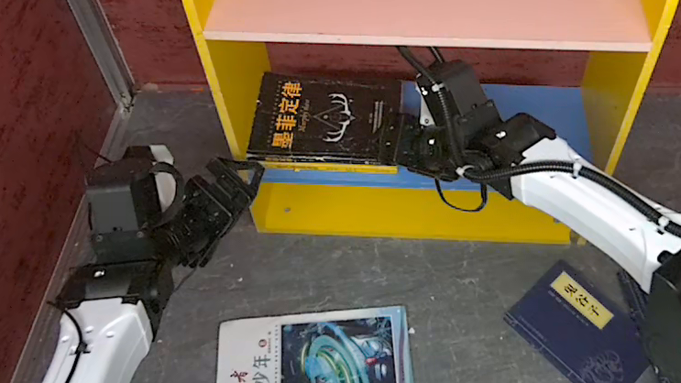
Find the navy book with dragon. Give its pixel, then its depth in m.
(605, 373), 0.899 m
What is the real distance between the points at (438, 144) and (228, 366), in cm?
42.7
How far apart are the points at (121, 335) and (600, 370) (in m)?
0.63
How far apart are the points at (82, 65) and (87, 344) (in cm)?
77.8
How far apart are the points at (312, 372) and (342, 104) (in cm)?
37.8
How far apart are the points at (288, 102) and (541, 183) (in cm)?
46.7
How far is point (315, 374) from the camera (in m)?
0.89
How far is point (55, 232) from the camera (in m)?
1.05
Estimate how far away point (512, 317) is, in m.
0.94
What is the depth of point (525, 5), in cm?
76.4
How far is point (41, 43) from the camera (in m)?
1.01
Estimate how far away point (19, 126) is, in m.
0.95
